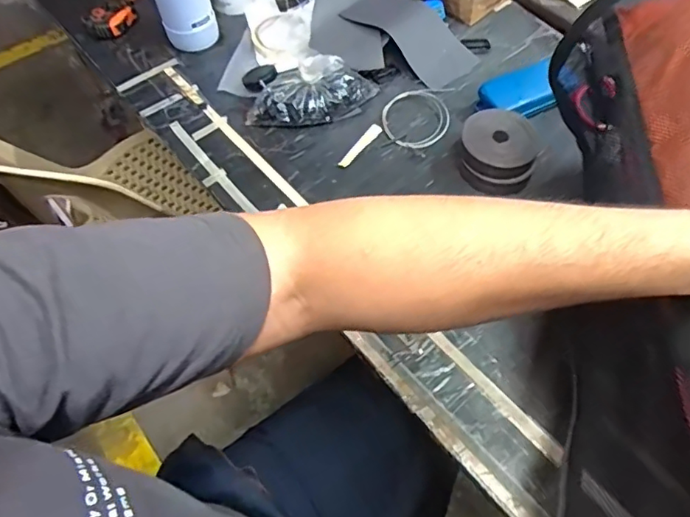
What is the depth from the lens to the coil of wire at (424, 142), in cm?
76.4
